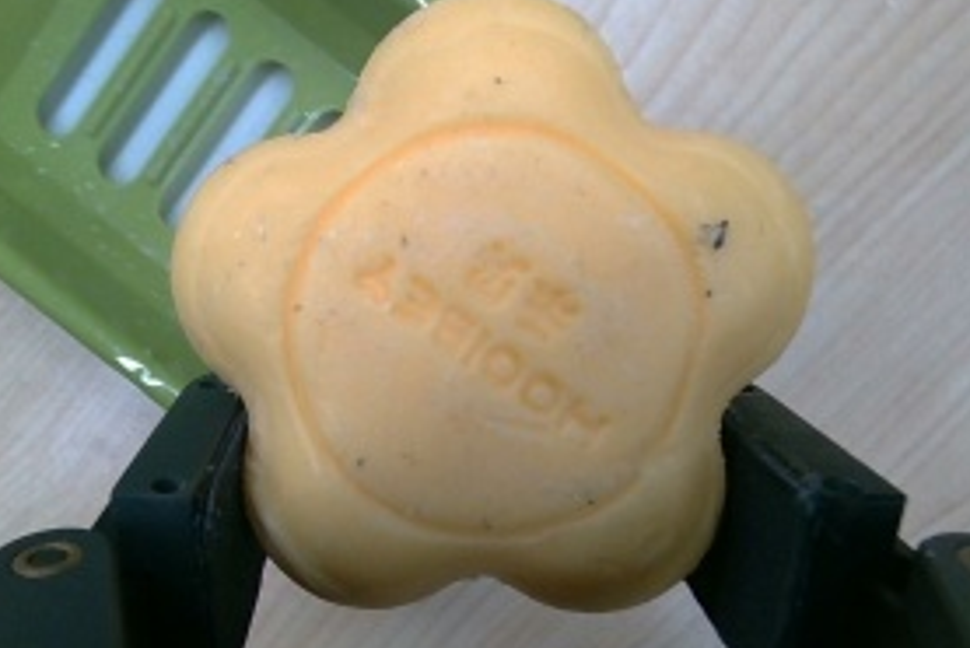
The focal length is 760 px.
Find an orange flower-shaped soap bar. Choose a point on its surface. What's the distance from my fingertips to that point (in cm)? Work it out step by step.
Where the fingertips would meet: pixel (456, 423), depth: about 11.2 cm
Orange flower-shaped soap bar: pixel (495, 271), depth: about 5.8 cm
Forward = object depth - fingertip depth = 5.8 - 11.2 = -5.4 cm
Right of the fingertips: about -0.2 cm
Down from the fingertips: about -1.3 cm
Straight-line distance = sqrt(forward^2 + right^2 + down^2) = sqrt((-5.4)^2 + (-0.2)^2 + (-1.3)^2) = 5.6 cm
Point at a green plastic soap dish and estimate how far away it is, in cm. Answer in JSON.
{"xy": [40, 110], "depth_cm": 15.9}
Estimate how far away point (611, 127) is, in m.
0.060
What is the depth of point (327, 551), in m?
0.067
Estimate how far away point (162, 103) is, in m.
0.159
